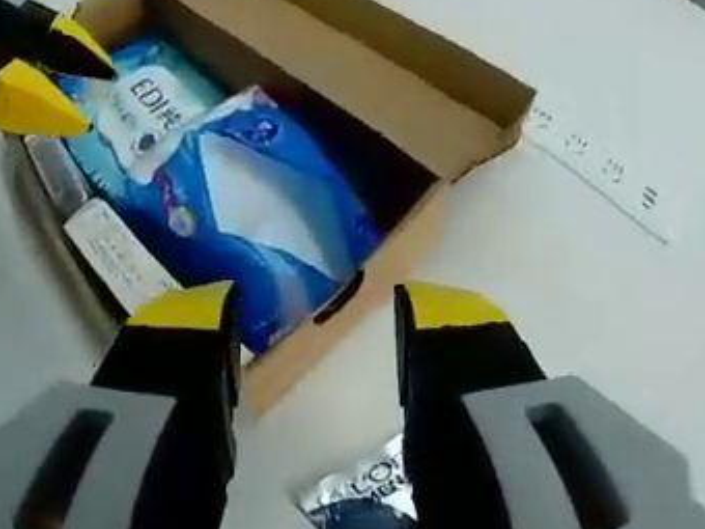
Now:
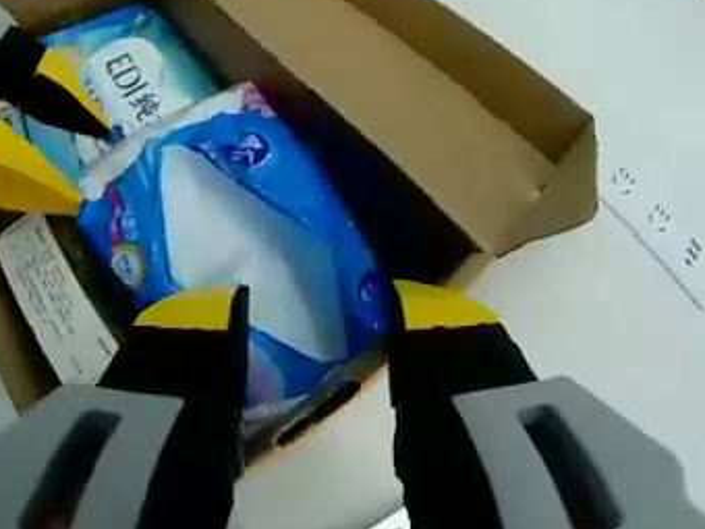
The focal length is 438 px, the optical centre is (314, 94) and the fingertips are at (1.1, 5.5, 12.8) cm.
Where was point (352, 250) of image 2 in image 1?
[347, 195]
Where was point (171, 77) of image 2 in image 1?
[186, 93]
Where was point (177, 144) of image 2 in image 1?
[208, 132]
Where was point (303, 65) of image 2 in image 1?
[295, 68]
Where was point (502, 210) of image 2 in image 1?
[457, 155]
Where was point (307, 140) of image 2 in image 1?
[304, 122]
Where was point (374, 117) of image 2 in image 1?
[355, 100]
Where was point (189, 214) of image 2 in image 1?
[224, 180]
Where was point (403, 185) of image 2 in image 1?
[380, 143]
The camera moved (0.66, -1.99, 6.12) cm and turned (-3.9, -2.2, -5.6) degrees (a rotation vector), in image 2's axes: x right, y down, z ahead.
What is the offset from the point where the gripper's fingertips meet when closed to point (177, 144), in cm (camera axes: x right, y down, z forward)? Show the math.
In image 1: (208, 132)
Lens distortion: small
Without the rotation = (208, 132) rotated by (3.9, 2.2, 5.6) degrees = (224, 92)
Shift in y = 92 - 144 = -52 px
Pixels from centre = 92 - 94 = -2 px
Depth = (focal length × move down - pixels from centre × move ahead) / shift = (438 × (-1.99) - (-2) × 6.12) / (-52) = (-871.62 - (-12.24)) / (-52) = -859.38 / (-52) = 16.5 cm
Right of the camera ≈ -5.4 cm
Down from the camera ≈ 1.9 cm
From the fingertips = (right, down, depth) - fingertips = (-5.4, 1.9, 16.5) - (1.1, 5.5, 12.8) = (-6.5, -3.6, 3.7) cm
Would the fingertips close on that exact spot? no
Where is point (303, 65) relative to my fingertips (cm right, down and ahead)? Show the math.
In image 1: (295, 68)
Lens distortion: small
Without the rotation = (295, 68) rotated by (3.9, 2.2, 5.6) degrees = (316, 37)
Shift in y = 37 - 65 = -28 px
Pixels from centre = 37 - 94 = -57 px
Depth = (focal length × move down - pixels from centre × move ahead) / shift = (438 × (-1.99) - (-57) × 6.12) / (-28) = (-871.62 - (-348.84)) / (-28) = -522.78 / (-28) = 18.7 cm
Right of the camera = (x - centre x) × depth / focal length = (303 - 314) × 18.7 / 438 = -0.5 cm
Down from the camera = (y - centre y) × depth / focal length = (65 - 94) × 18.7 / 438 = -1.2 cm
From the fingertips = (right, down, depth) - fingertips = (-0.5, -1.2, 18.7) - (1.1, 5.5, 12.8) = (-1.6, -6.7, 5.9) cm
Would the fingertips close on that exact spot? no
